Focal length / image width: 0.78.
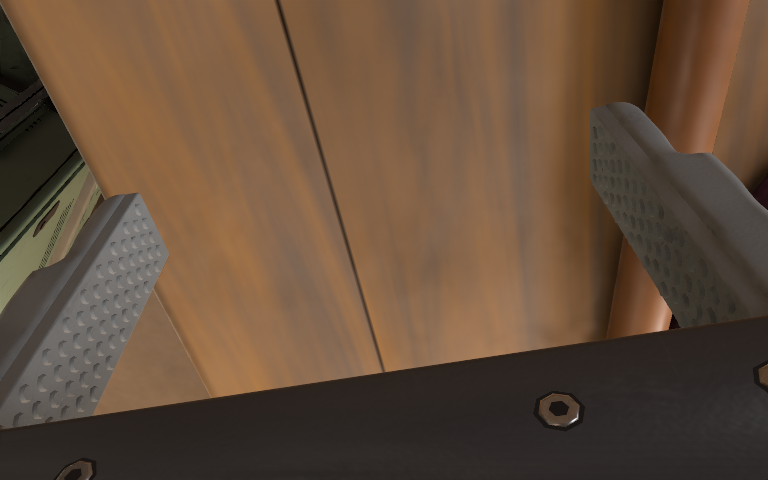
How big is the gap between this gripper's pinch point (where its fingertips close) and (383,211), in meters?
0.11

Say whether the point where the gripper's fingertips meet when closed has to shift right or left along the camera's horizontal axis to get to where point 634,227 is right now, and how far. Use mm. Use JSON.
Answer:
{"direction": "right", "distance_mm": 56}

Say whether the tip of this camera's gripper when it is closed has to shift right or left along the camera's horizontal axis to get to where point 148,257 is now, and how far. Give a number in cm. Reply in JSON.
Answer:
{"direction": "left", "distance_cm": 5.4}

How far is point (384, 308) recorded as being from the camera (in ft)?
0.96

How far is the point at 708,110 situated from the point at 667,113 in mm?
13

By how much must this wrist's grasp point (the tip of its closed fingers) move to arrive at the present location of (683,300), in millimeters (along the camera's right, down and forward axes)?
(55, 24, -50)

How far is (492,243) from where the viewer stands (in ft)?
0.89

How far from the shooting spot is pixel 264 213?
262 mm

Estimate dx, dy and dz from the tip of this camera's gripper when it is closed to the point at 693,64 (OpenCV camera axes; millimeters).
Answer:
(108, -45, 49)

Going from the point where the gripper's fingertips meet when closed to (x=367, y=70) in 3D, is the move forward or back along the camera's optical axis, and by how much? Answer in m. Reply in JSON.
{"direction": "forward", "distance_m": 0.074}

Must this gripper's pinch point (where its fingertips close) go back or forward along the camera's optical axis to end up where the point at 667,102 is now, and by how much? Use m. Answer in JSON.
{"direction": "forward", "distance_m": 0.060}

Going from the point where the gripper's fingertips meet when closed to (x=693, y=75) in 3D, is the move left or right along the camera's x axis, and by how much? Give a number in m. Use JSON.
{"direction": "right", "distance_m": 0.109}

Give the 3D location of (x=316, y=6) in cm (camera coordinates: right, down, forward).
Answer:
(-2.4, -8.2, 21.3)

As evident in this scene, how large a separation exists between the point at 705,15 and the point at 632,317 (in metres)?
0.13

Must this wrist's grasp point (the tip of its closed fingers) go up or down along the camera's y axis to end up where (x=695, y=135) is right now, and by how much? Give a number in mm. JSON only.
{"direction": "up", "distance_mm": 23}

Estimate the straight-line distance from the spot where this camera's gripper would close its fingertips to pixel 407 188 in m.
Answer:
0.10

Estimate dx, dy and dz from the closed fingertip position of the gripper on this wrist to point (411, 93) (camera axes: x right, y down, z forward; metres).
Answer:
(0.015, -0.042, 0.080)

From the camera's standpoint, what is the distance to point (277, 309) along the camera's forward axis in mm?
293

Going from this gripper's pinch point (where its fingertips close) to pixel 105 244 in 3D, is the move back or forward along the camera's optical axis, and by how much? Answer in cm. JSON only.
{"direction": "back", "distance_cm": 1.9}
